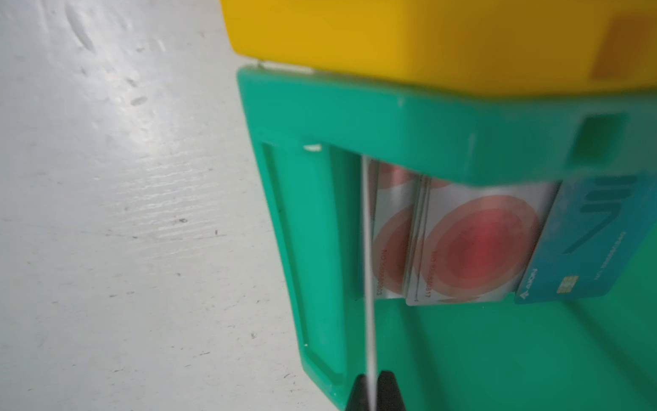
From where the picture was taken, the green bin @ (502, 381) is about 11.3 centimetres away.
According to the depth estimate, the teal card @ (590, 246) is 12.3 centimetres from the camera.
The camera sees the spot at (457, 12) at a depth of 4.5 centimetres.
